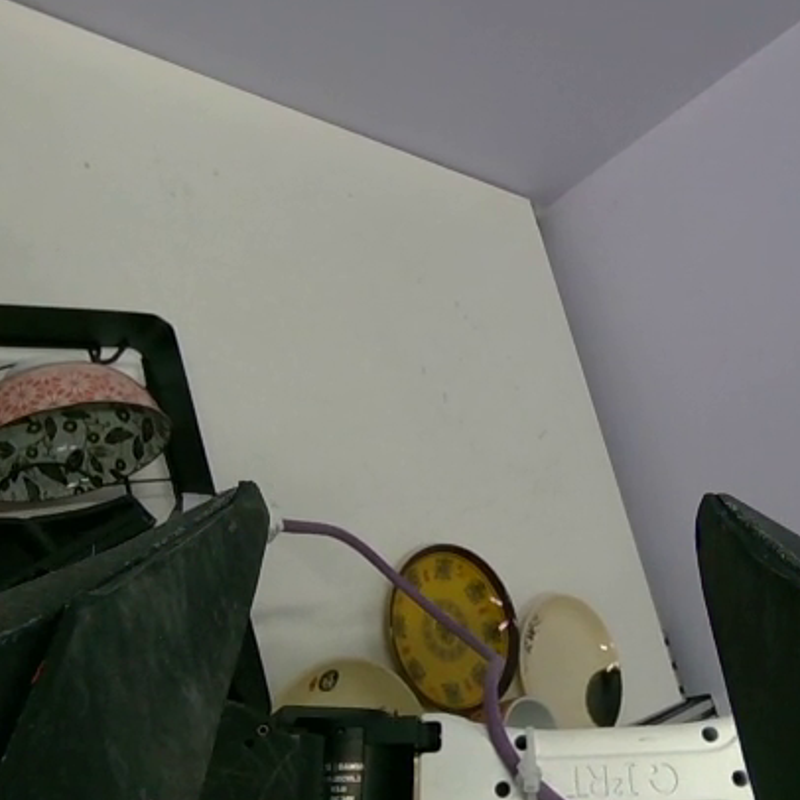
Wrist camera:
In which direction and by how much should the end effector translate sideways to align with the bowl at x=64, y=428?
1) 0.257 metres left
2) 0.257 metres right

1

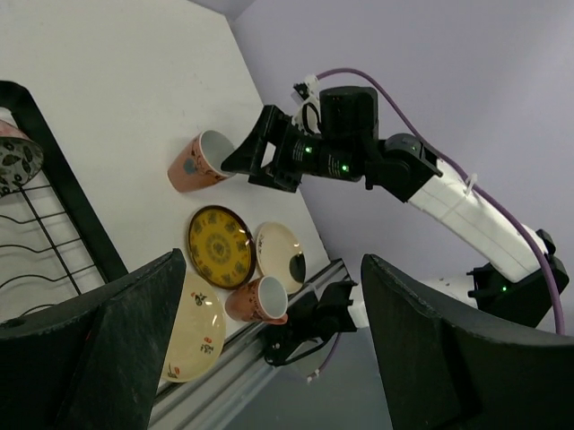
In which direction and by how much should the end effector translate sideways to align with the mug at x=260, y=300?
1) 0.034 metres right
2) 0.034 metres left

2

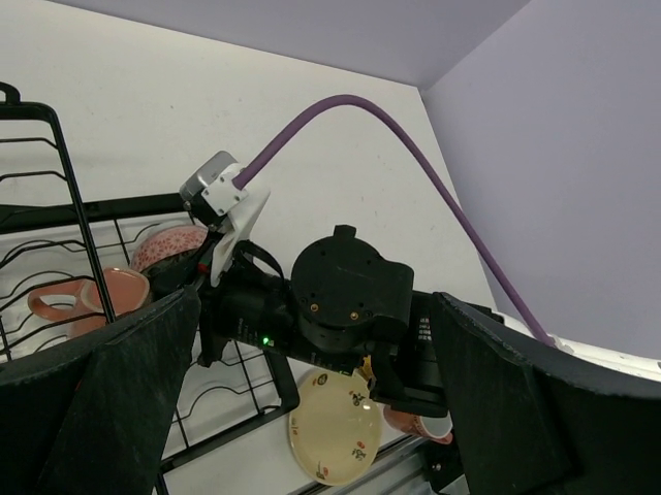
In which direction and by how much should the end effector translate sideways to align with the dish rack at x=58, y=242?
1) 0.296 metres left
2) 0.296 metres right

1

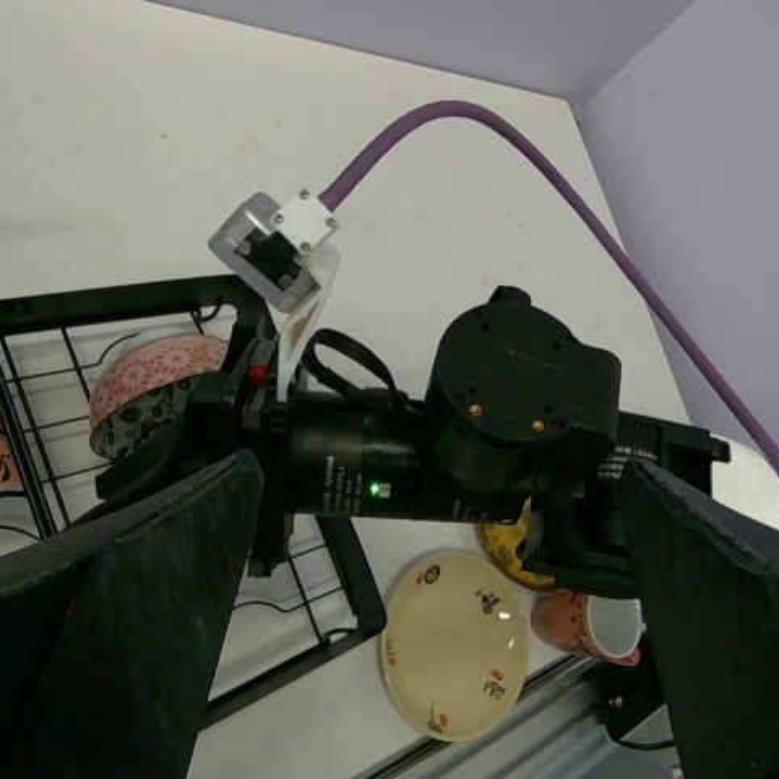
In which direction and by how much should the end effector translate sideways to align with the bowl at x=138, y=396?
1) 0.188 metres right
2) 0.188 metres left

2

